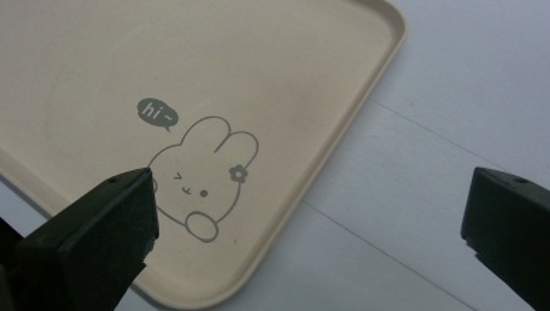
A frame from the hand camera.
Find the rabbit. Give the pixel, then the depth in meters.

(202, 176), 0.19 metres

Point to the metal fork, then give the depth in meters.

The camera can't see the metal fork from here.

